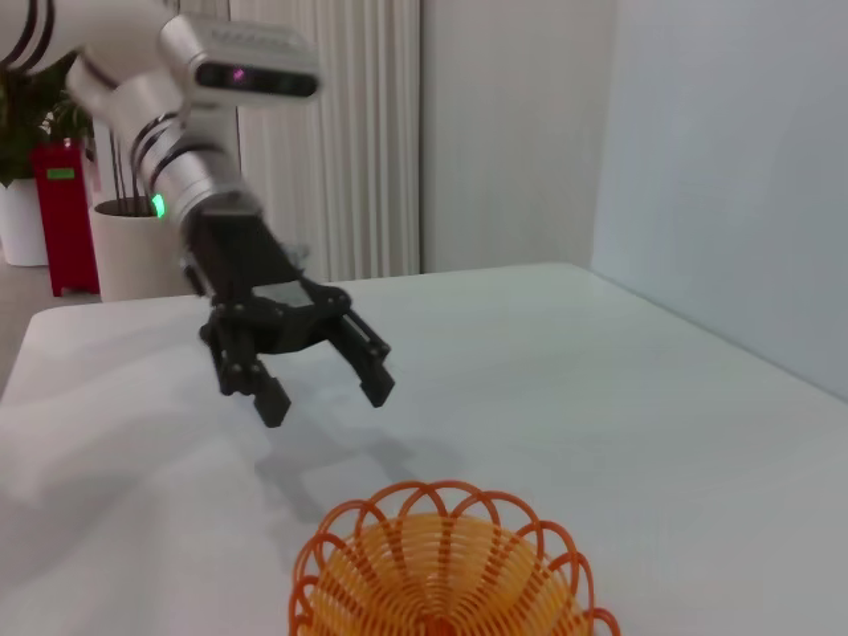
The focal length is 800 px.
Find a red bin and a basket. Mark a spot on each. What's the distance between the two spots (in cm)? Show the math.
Red bin: at (70, 219), depth: about 282.3 cm
Basket: at (451, 571), depth: about 38.4 cm
Offset in the image plane: about 135.4 cm
Depth offset = 282.3 - 38.4 = 243.9 cm
Total distance = sqrt(offset in the image plane^2 + depth offset^2) = sqrt(135.4^2 + 243.9^2) = 279.0 cm
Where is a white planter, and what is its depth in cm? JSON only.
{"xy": [134, 244], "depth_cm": 238.7}
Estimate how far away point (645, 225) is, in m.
0.85
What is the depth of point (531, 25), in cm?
107.2
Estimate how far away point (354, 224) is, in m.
1.58
